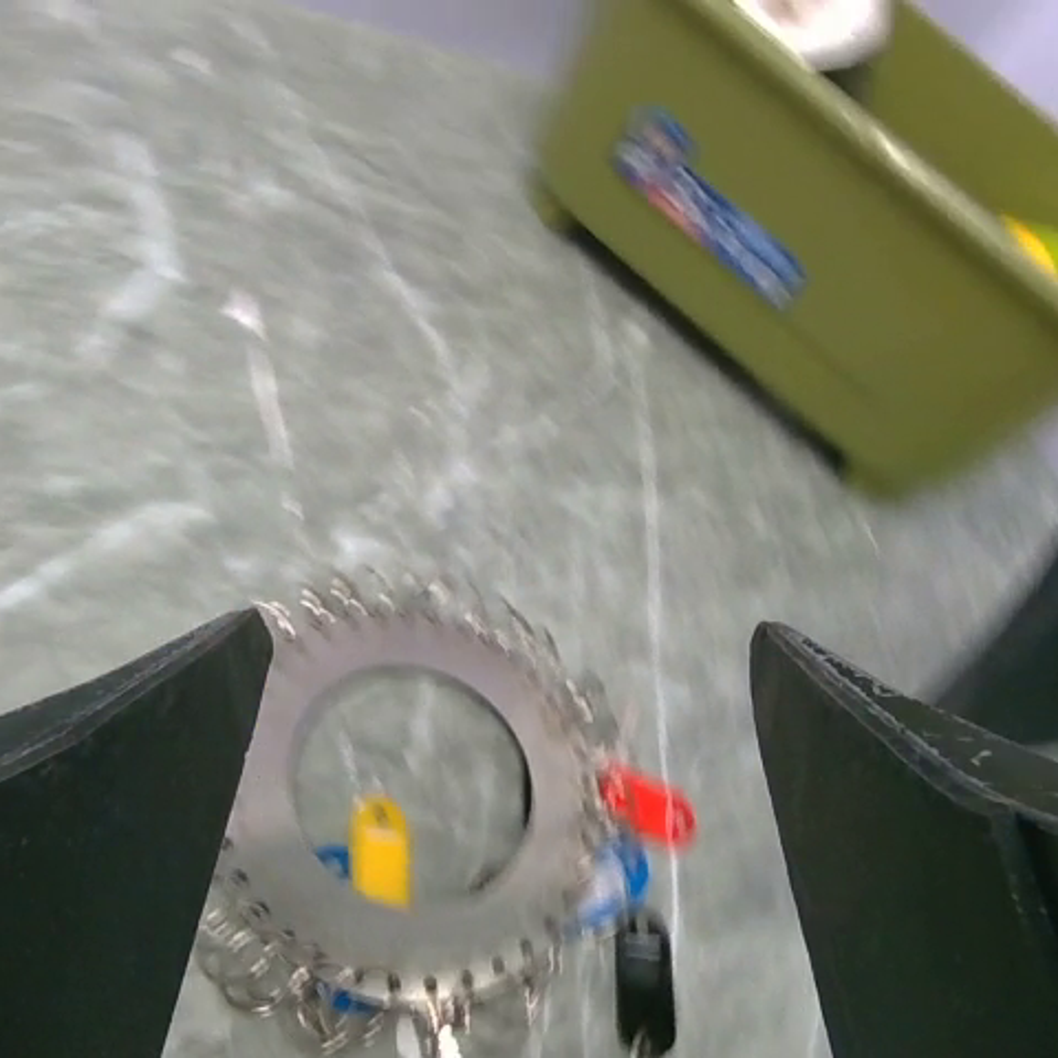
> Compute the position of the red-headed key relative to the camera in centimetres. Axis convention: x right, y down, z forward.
(4.2, 10.6, 33.8)
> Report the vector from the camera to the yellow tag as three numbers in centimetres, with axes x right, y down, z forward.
(-5.3, 10.3, 28.0)
